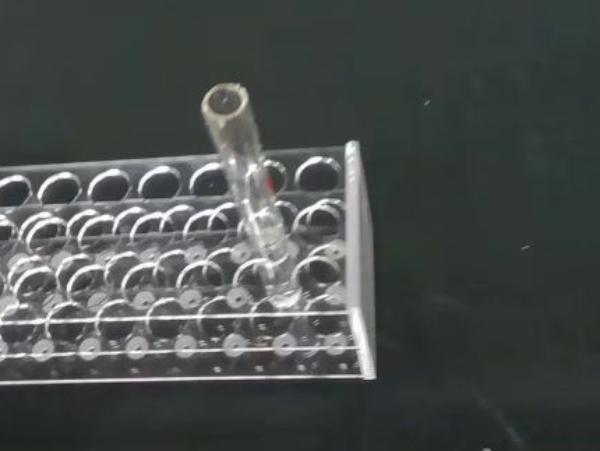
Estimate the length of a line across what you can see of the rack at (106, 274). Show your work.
Actual size ≈ 10.5 cm
Edges: (94, 162), (98, 381)
Size in the image = sqrt((98 - 94)^2 + (381 - 162)^2) = 219 px
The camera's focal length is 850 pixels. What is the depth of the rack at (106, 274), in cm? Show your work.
Distance = focal length * actual size / size in the image = 850 * 10.5 / 219 = 40.8 cm
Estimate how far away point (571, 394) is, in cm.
36.2
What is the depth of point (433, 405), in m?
0.369
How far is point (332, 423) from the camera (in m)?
0.372
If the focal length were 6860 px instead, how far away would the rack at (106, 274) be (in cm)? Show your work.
Distance = focal length * actual size / size in the image = 6860 * 10.5 / 219 = 328.9 cm
